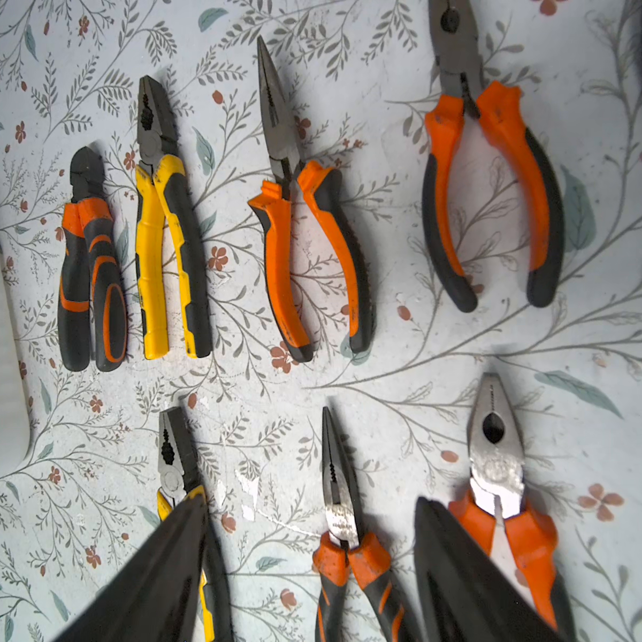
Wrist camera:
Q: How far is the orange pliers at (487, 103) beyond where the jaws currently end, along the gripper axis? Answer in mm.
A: 113 millimeters
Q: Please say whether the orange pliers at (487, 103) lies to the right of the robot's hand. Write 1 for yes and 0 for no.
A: 1
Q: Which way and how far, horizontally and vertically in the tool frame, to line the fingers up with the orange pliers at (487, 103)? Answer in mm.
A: right 73 millimeters; up 94 millimeters
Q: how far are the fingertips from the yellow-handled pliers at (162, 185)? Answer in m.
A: 0.213 meters
